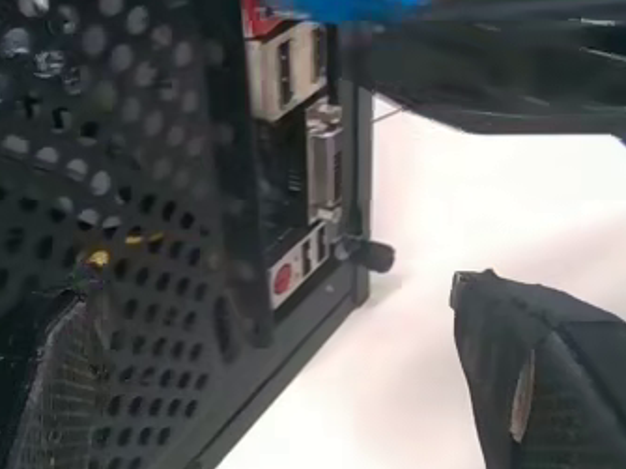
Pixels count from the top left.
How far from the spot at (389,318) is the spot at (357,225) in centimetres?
About 3.9 cm.
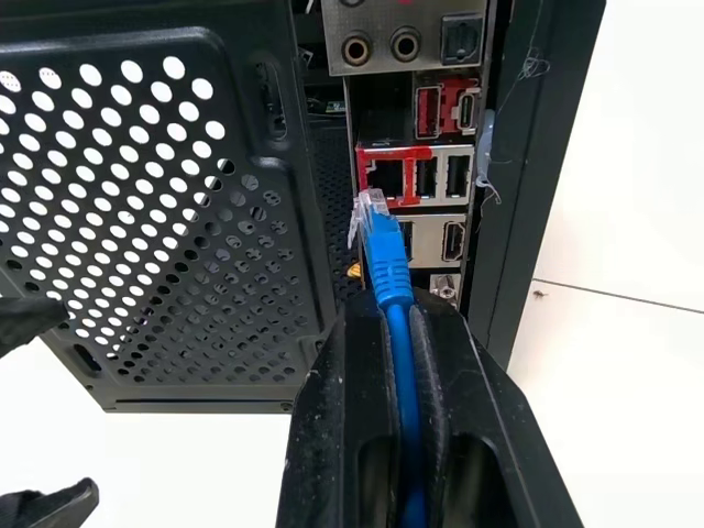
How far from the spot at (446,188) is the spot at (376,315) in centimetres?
About 6.3 cm.
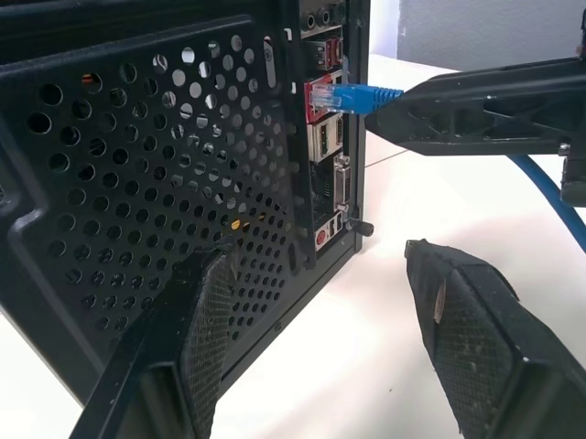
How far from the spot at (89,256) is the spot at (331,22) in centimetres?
About 14.3 cm.
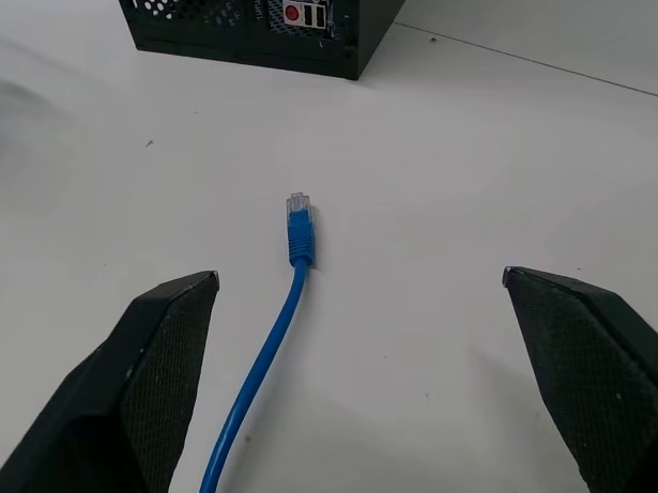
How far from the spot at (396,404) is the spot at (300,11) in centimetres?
About 23.8 cm.
